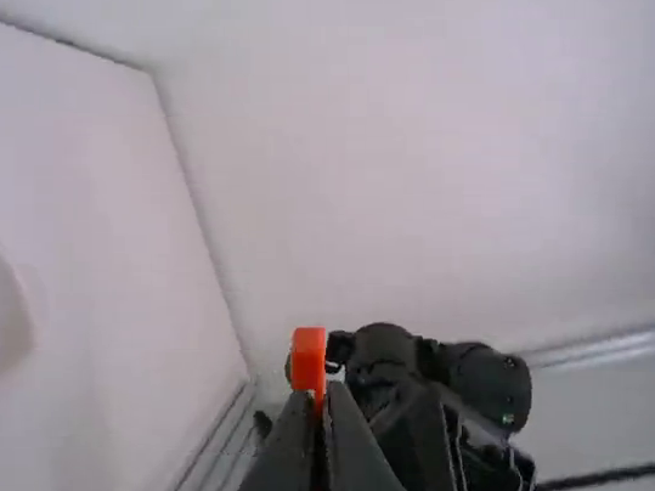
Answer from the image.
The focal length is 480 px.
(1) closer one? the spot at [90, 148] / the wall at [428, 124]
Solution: the spot at [90, 148]
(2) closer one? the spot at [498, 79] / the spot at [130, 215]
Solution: the spot at [130, 215]
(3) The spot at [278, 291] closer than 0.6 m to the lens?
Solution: no
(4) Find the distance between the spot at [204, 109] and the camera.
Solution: 0.989 m
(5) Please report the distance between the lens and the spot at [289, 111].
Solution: 0.966 m
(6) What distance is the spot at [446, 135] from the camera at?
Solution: 0.935 m
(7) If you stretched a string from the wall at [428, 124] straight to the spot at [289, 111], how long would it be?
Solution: 0.280 m
